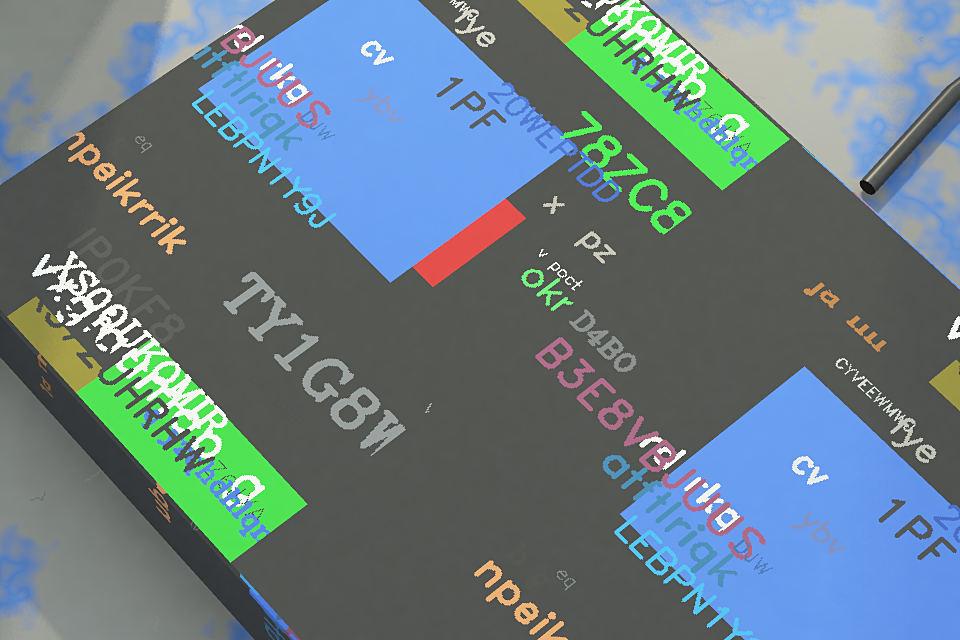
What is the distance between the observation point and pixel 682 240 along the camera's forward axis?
24.54 inches

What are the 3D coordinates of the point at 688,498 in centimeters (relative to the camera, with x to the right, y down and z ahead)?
(4.4, 3.8, 59.1)

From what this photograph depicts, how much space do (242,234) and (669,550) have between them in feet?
0.395

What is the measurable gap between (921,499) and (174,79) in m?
0.196

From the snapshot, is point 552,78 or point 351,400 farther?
point 552,78

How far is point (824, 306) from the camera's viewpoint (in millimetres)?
616

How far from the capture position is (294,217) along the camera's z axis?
62.4 cm

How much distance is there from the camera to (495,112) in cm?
63.9

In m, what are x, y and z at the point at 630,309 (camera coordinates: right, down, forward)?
(0.033, -0.002, 0.614)

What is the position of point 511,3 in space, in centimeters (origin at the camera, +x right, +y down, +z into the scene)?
(0.7, -7.5, 65.5)

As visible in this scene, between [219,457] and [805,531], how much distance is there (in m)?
0.125

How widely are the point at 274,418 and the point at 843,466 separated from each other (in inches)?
4.82

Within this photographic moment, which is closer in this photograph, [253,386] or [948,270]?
[253,386]

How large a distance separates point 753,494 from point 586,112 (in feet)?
0.339

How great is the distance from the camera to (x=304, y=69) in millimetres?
644

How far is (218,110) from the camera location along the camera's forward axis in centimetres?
63.8

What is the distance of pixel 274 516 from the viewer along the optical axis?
23.08 inches

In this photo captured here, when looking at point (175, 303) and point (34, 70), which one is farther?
point (34, 70)

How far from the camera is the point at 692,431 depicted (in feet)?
1.965

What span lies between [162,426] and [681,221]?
0.126 m

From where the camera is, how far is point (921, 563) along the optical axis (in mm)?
585
